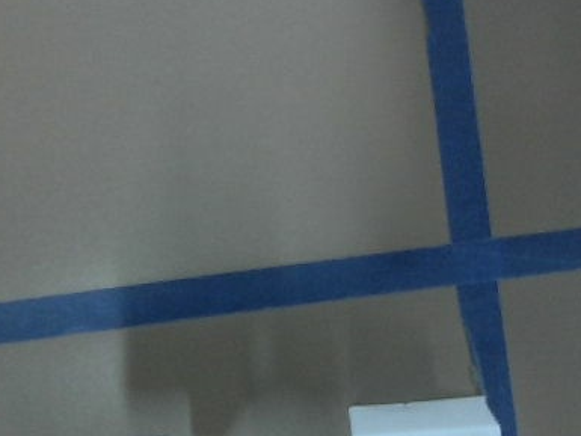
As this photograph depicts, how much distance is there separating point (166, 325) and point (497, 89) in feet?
0.326

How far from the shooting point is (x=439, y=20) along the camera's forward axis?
0.551ft

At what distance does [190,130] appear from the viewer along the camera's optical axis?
17.2 cm

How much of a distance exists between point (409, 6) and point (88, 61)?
3.14 inches

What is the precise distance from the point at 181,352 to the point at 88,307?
0.025 m

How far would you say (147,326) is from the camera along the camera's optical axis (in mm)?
175

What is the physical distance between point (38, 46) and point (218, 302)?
7.7 cm

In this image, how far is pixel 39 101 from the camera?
6.84 inches

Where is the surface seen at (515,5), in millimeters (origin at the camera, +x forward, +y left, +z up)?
(167, -55, 52)

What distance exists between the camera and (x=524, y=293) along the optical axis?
0.169 m

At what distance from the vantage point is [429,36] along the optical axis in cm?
16.8

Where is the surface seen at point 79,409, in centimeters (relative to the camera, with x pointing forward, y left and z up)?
(17.6, 5.2, -4.7)

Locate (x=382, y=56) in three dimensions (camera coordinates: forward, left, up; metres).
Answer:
(0.169, -0.022, 0.039)

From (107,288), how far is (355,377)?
65 millimetres

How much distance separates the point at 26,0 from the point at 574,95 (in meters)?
0.136

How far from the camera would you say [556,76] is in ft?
0.548

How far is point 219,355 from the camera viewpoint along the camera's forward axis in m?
0.174

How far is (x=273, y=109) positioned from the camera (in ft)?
0.561
